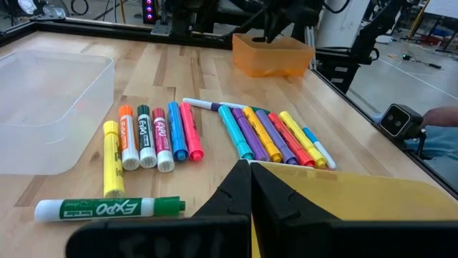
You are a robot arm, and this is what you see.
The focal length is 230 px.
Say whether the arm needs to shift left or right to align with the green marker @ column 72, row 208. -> left
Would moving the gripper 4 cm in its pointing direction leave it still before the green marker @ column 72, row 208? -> yes
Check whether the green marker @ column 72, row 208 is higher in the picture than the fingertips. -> no
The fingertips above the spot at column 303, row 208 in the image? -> yes
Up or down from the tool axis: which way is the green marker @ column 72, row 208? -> down
